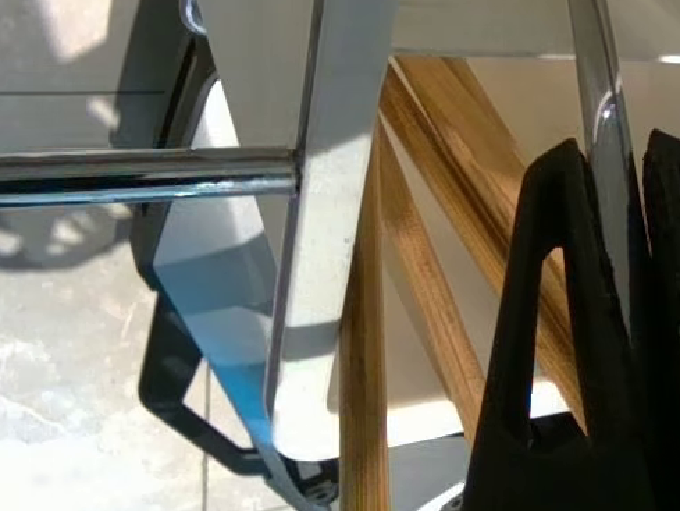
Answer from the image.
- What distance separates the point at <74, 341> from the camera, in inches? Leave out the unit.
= 36.5
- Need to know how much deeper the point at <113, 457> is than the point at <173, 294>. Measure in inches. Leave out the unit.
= 16.9
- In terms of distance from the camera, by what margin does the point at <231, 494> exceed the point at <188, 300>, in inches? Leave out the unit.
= 20.1
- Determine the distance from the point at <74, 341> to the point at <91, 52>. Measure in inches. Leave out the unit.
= 11.8
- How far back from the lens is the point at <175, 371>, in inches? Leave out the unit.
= 26.1
